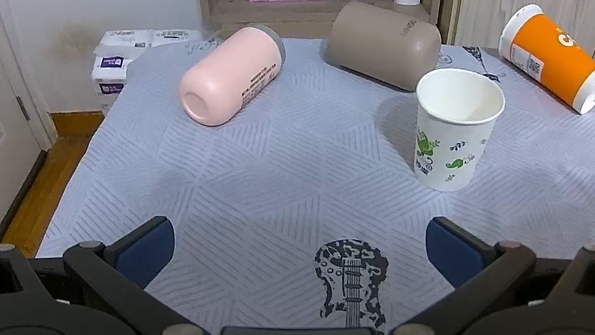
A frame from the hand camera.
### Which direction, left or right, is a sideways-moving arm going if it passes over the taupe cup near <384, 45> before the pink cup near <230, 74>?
Left

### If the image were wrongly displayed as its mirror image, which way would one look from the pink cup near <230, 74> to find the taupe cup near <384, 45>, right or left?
Left

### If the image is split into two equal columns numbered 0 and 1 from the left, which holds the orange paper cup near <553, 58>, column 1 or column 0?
Column 1

